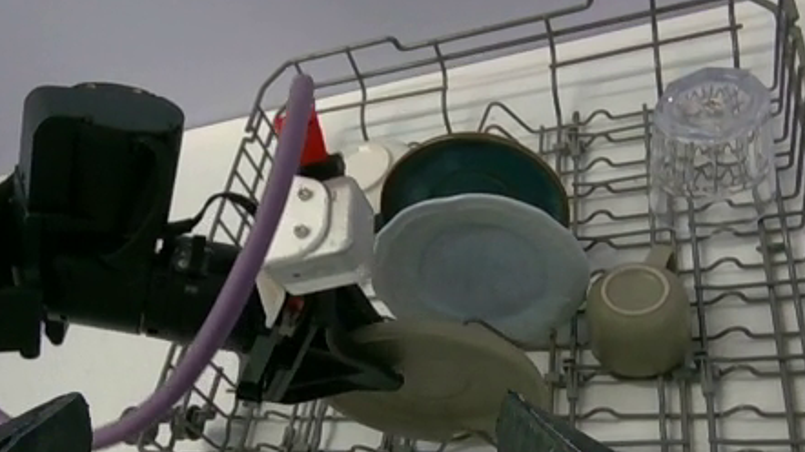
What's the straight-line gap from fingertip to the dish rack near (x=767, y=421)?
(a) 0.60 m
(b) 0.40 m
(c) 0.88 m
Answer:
b
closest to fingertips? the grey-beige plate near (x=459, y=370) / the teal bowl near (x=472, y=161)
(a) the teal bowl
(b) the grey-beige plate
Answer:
b
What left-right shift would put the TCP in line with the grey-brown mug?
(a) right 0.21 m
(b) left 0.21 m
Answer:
a
